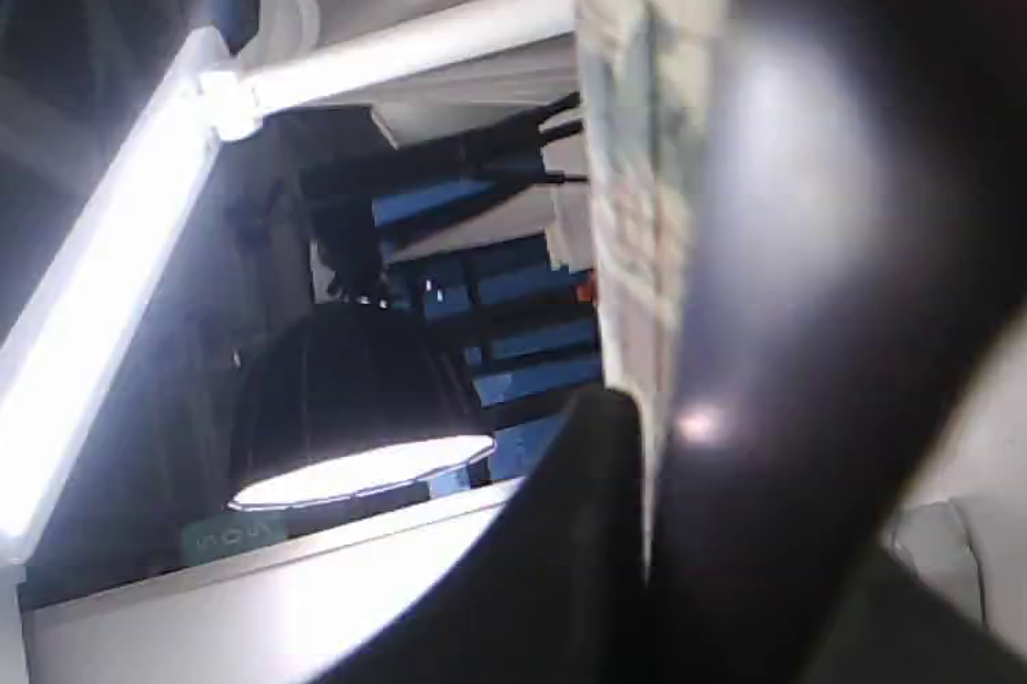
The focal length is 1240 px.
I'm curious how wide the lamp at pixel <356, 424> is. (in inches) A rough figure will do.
About 27 in, judging by the image.
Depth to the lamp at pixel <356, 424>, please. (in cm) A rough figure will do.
Its depth is about 362 cm.
